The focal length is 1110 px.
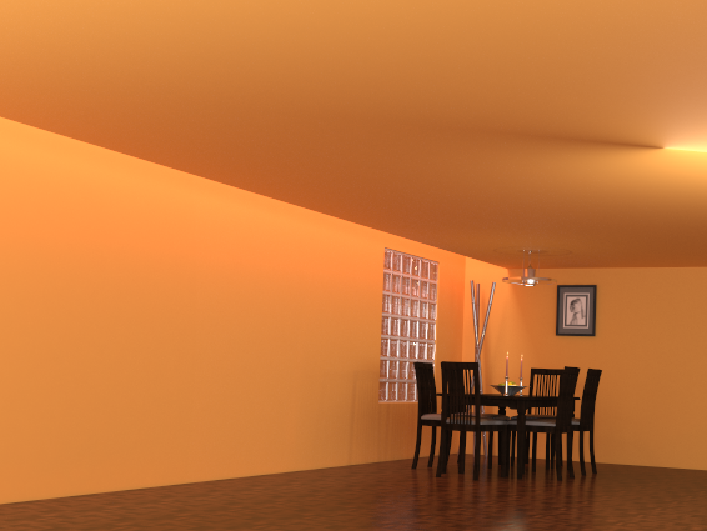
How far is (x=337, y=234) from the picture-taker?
8230mm

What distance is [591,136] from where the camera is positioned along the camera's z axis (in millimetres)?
4648

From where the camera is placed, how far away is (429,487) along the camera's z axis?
22.3 feet

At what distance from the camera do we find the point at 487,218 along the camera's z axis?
278 inches

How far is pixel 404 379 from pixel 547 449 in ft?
4.44

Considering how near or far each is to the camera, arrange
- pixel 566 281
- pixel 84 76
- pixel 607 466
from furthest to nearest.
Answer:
pixel 566 281 > pixel 607 466 > pixel 84 76

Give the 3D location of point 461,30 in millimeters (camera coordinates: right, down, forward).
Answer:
(324, -701, 3338)

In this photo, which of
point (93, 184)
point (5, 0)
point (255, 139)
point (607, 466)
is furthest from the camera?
point (607, 466)

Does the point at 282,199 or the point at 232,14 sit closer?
the point at 232,14

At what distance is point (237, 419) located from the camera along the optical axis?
706 cm

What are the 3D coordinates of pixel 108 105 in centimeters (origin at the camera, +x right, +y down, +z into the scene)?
(-98, -64, 452)

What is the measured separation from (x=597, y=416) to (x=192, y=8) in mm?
7153

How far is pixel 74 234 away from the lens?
580cm

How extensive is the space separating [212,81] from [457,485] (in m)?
3.79

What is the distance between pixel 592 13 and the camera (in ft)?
10.2

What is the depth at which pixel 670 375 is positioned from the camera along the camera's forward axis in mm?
9335

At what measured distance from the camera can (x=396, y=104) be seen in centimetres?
426

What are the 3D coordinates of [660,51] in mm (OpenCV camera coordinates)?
(955, -664, 3442)

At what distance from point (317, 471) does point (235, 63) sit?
442 centimetres

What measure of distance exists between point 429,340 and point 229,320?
9.96ft

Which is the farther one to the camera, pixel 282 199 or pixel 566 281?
pixel 566 281

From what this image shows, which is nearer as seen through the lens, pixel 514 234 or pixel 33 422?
pixel 33 422

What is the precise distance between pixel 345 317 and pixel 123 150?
10.5ft
